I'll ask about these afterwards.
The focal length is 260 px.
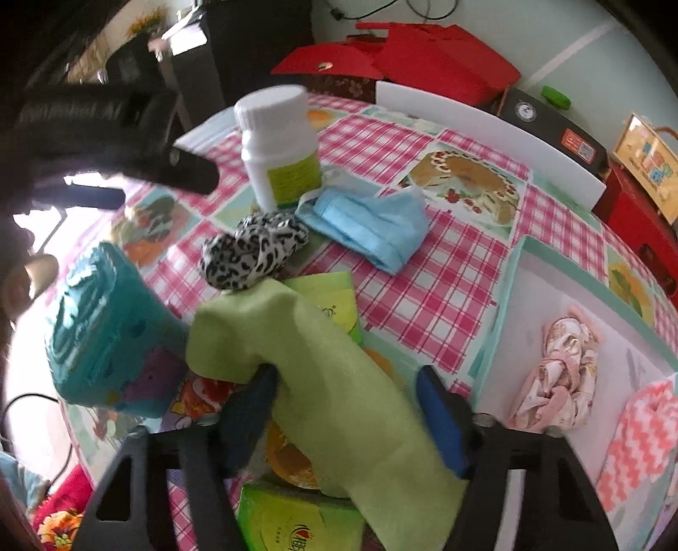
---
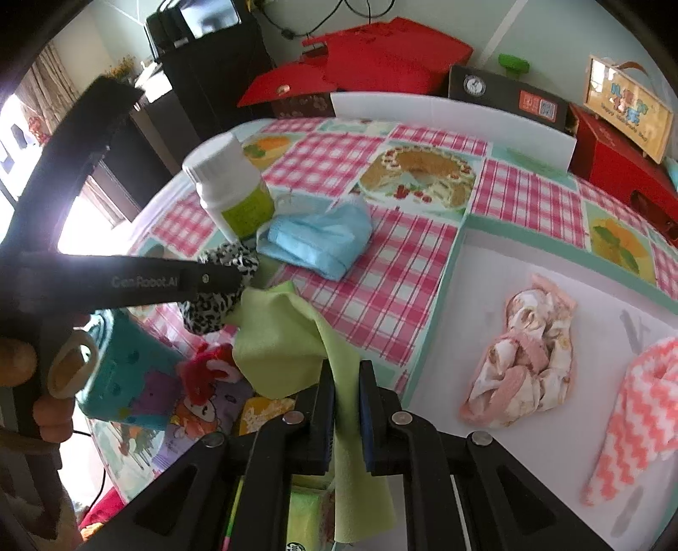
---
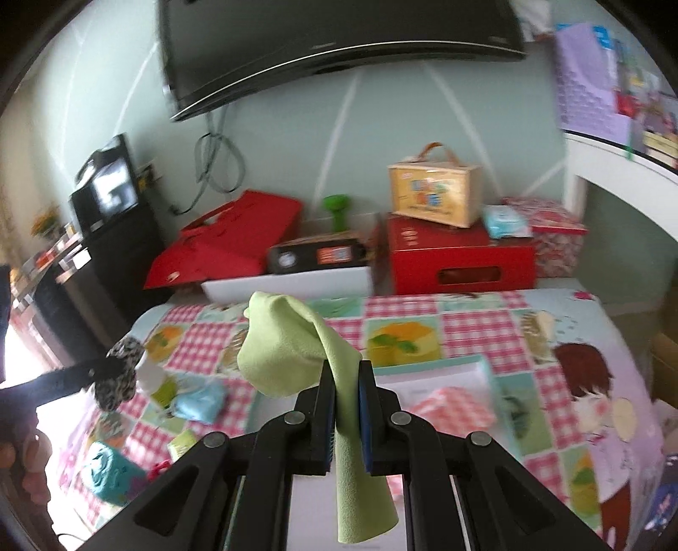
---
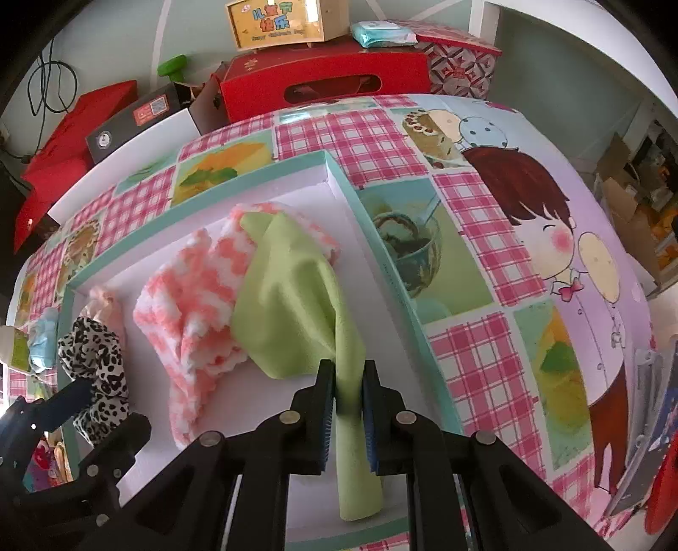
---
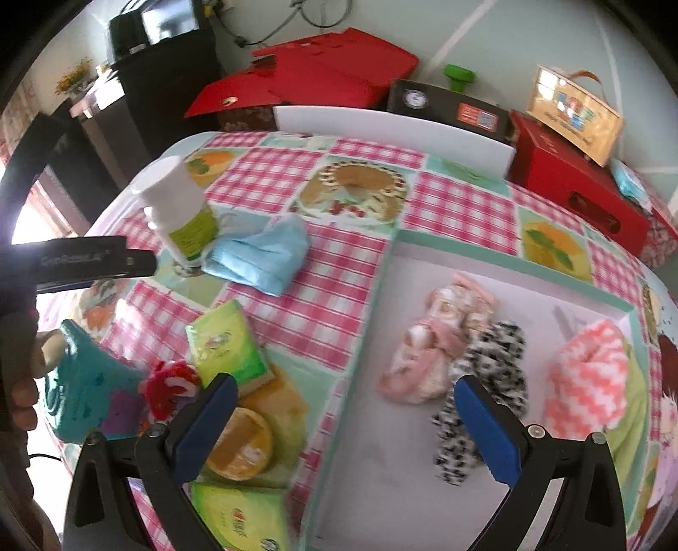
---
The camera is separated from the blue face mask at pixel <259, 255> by 19.9 cm.
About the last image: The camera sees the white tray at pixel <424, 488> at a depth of 12.7 cm.
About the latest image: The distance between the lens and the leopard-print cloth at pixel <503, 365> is 11.5 cm.
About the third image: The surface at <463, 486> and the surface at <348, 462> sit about 5.4 cm from each other.
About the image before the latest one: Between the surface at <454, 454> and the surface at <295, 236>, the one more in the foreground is the surface at <454, 454>.
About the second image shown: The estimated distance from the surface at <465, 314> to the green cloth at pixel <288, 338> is 11.3 cm.
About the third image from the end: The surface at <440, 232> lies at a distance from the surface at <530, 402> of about 40.9 cm.
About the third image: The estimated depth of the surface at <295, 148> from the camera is 64.4 cm.
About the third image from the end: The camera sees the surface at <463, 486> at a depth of 5.3 cm.
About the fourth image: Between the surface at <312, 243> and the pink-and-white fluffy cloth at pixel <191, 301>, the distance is 6.4 cm.
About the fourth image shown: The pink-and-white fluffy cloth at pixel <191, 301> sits 10.5 cm from the camera.
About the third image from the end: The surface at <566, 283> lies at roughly 48.8 cm from the camera.
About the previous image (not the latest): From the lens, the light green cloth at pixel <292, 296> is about 11.5 cm away.
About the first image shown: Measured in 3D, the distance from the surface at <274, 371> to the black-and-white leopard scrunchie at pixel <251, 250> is 6.6 cm.
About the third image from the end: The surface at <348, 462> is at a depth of 9.4 cm.
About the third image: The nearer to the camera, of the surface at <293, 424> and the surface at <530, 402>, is the surface at <293, 424>.
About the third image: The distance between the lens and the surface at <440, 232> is 54.4 cm.
